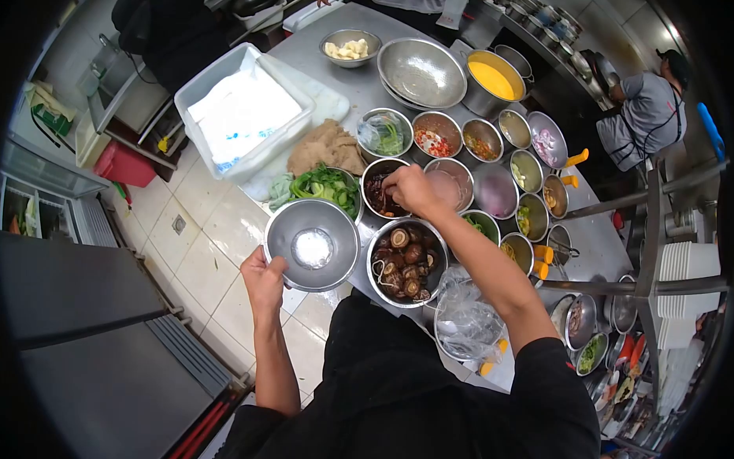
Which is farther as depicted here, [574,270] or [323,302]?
[323,302]

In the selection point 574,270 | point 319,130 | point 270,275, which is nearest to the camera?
point 270,275

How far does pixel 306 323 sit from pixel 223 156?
1.049m

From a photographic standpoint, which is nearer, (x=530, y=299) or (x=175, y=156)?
(x=530, y=299)

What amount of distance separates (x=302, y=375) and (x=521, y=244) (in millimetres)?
1294

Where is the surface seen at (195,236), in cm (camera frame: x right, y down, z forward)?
(-103.8, 4.8, 119.8)

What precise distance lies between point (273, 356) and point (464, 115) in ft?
2.419

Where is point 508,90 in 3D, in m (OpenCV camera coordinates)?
(0.427, -0.412, 0.543)

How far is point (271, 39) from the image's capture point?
110.0 centimetres

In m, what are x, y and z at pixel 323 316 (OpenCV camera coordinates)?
(-0.242, 0.486, 1.280)

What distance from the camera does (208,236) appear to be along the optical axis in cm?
122.4

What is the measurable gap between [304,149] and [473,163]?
1.368ft

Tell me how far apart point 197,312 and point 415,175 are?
1478 millimetres

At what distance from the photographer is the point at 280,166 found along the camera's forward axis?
1.690 ft

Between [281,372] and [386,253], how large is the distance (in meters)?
0.297

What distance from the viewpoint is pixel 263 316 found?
1.041ft

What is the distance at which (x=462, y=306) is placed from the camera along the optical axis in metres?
0.442

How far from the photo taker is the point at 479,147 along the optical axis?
1.915 feet

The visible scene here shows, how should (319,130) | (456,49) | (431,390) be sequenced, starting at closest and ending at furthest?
(431,390), (319,130), (456,49)

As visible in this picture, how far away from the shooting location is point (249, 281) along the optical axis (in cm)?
32.4

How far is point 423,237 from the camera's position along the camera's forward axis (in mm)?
489

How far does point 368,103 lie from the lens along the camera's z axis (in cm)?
57.7
